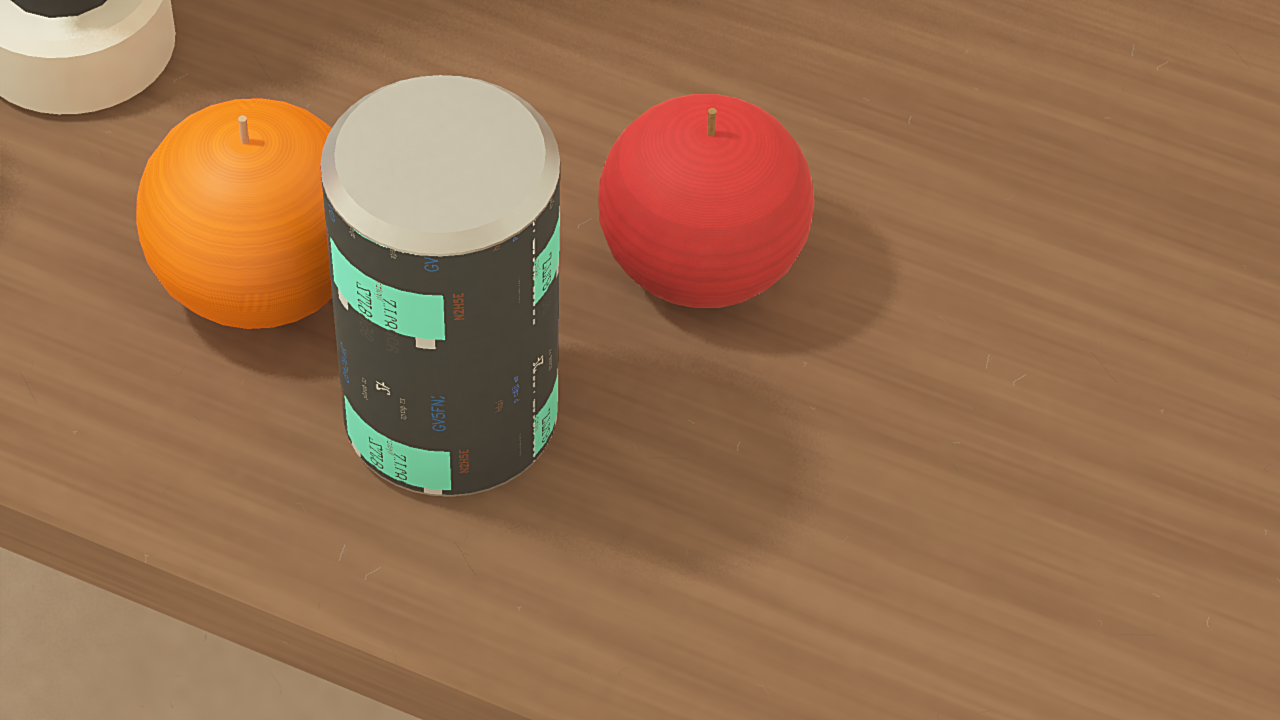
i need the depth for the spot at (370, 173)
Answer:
76.2 cm
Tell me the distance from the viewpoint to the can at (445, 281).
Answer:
76.0 cm
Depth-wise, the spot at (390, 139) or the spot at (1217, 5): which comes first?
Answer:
the spot at (390, 139)
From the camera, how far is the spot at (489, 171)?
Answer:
76.4 cm
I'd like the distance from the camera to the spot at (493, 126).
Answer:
77.4 cm
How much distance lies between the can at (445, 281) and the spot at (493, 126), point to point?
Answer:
4.7 cm
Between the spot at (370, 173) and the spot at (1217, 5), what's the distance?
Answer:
36.3 cm
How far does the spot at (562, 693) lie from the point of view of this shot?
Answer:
80.4 cm
